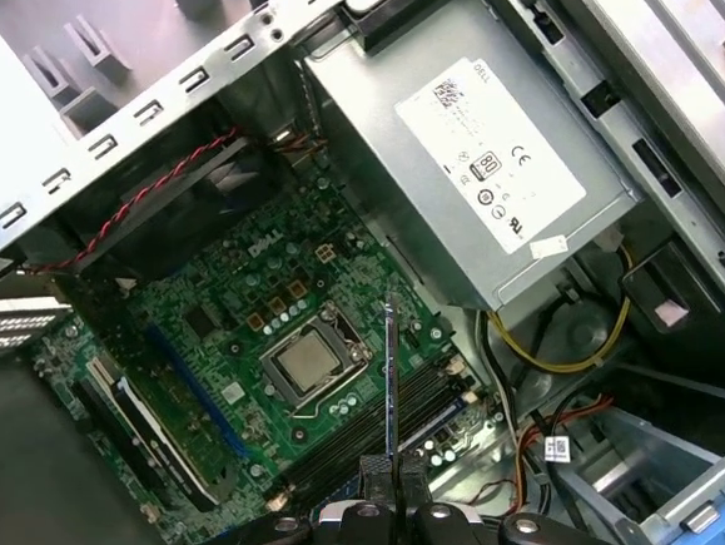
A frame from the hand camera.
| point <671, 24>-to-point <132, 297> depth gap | 152 millimeters |
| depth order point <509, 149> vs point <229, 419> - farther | point <229, 419> |
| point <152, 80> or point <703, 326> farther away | point <152, 80> |
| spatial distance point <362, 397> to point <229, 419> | 93 millimeters |
